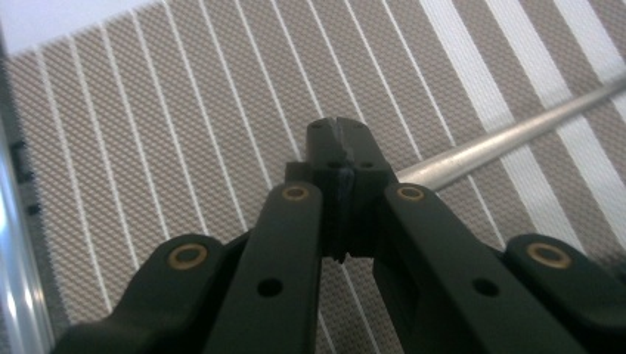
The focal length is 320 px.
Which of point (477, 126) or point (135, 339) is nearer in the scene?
point (135, 339)

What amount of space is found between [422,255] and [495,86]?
8.2cm

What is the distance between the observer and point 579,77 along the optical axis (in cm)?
11.2

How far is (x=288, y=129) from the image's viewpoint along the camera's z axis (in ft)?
0.362

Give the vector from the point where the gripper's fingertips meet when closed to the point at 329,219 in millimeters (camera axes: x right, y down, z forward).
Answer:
(0, 16, -21)

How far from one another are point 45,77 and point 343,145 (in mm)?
110

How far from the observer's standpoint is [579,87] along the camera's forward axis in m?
0.111

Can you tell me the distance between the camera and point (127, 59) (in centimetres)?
11.5

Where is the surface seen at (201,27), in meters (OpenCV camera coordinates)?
(-0.041, -0.055, 0.117)

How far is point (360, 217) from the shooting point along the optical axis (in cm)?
8.5

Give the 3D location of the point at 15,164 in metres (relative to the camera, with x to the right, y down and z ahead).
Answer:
(-0.101, -0.004, 0.108)

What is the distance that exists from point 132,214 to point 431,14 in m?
0.127

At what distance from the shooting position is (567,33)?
0.114 metres

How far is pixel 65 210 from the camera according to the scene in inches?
4.19

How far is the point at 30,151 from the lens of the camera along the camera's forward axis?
0.360 ft

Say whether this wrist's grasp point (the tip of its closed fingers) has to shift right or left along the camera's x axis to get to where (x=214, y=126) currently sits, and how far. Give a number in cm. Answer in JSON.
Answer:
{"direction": "left", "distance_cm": 3.9}

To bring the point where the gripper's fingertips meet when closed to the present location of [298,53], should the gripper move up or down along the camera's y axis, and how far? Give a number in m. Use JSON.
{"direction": "up", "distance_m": 0.040}

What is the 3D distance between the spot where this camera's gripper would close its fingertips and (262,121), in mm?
27

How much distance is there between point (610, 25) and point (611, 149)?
4.6 centimetres

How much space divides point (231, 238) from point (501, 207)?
0.089 m

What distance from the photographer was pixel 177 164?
0.109m

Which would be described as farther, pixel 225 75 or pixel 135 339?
pixel 225 75

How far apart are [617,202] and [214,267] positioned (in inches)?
4.99

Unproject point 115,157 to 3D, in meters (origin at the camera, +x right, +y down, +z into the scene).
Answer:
(-0.068, -0.007, 0.109)

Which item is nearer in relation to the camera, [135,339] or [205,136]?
[135,339]
